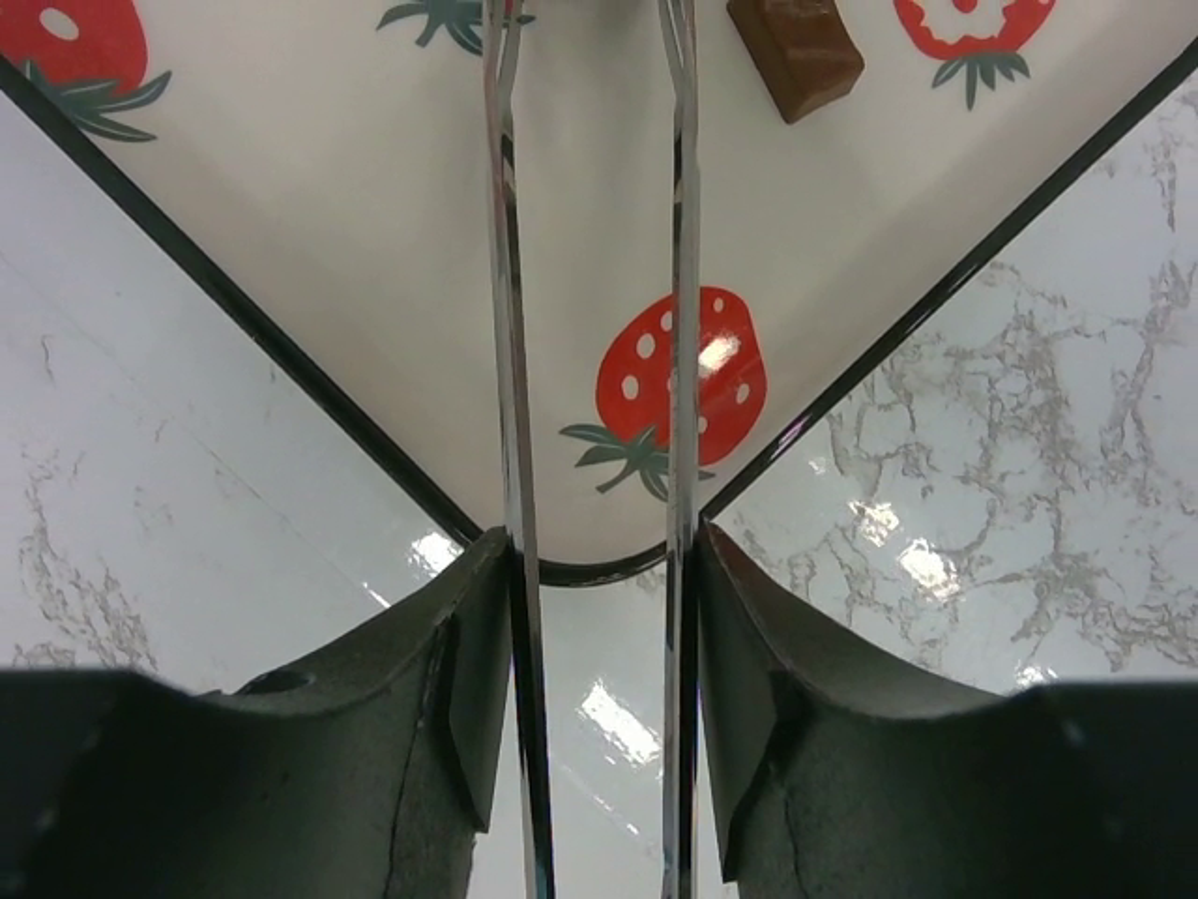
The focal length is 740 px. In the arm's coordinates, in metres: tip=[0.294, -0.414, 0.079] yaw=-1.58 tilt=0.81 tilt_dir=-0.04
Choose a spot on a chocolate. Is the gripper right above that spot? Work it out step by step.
Chocolate: pixel (809, 60)
Spot straight below the gripper: (597, 504)
Offset right in the picture ≈ 0.055 m
Offset up in the picture ≈ 0.115 m
Picture right, in the arm's axes = (cos(yaw), sin(yaw)) = (cos(-1.58), sin(-1.58)) = (-0.009, -1.000)
Picture up, in the arm's axes = (-sin(yaw), cos(yaw)) = (1.000, -0.009)
Move = offset right × picture right + offset up × picture up = 0.055 × (-0.009, -1.000) + 0.115 × (1.000, -0.009) = (0.115, -0.056) m
New position = tip + move = (0.294, -0.414) + (0.115, -0.056) = (0.409, -0.470) m
Length of the move = √(0.115² + (-0.056)²) = 0.128 m
Lined up (within 0.02 m)? 0.128 ≥ 0.02, so no
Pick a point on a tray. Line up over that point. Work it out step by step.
Tray: pixel (302, 139)
Spot straight below the gripper: (597, 504)
Offset right in the picture ≈ -0.078 m
Offset up in the picture ≈ 0.099 m
Picture right, in the arm's axes = (cos(yaw), sin(yaw)) = (cos(-1.58), sin(-1.58)) = (-0.009, -1.000)
Picture up, in the arm's axes = (-sin(yaw), cos(yaw)) = (1.000, -0.009)
Move = offset right × picture right + offset up × picture up = -0.078 × (-0.009, -1.000) + 0.099 × (1.000, -0.009) = (0.100, 0.077) m
New position = tip + move = (0.294, -0.414) + (0.100, 0.077) = (0.394, -0.337) m
Length of the move = √(0.100² + 0.077²) = 0.126 m
Already lined up (within 0.02 m)? 0.126 ≥ 0.02, so no
